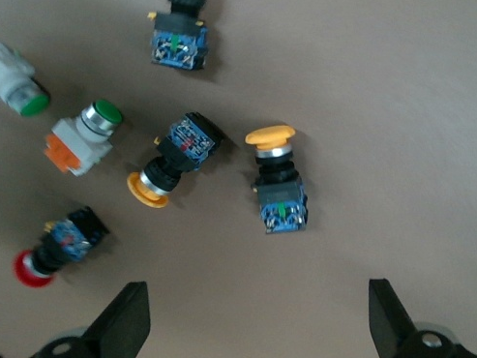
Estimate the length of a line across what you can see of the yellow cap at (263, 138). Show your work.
Real size ≈ 3.7 cm
Edge pixels: (247, 143), (294, 131)
Size in pixels = √((294 - 247)² + (143 - 131)²) = 49 px
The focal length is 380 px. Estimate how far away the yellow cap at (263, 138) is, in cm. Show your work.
Distance = focal length × real size / size in pixels = 380 × 3.7 / 49 = 28.7 cm
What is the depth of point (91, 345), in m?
0.111
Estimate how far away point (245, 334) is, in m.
0.347
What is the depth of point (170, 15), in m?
0.273
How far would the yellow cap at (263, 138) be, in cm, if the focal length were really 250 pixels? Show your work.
Distance = focal length × real size / size in pixels = 250 × 3.7 / 49 = 18.9 cm
